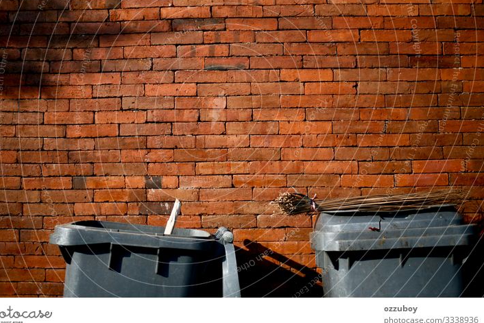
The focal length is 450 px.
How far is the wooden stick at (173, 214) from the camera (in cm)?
312.5
